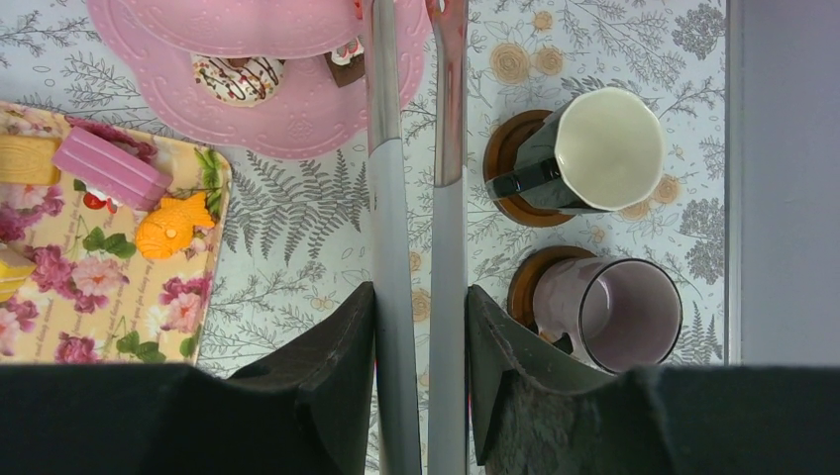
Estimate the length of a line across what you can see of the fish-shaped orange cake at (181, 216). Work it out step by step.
Real size ≈ 6.0 cm
Edge pixels: (140, 250), (205, 198)
Size in the image = sqrt((205 - 140)^2 + (250 - 198)^2) = 83 px
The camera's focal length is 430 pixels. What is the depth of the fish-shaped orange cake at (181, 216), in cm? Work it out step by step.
Depth = focal length * real size / size in the image = 430 * 6.0 / 83 = 31.1 cm
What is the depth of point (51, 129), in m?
0.320
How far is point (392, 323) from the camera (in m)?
0.128
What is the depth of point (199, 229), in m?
0.342
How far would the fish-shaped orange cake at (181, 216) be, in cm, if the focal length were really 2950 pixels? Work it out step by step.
Depth = focal length * real size / size in the image = 2950 * 6.0 / 83 = 213.3 cm
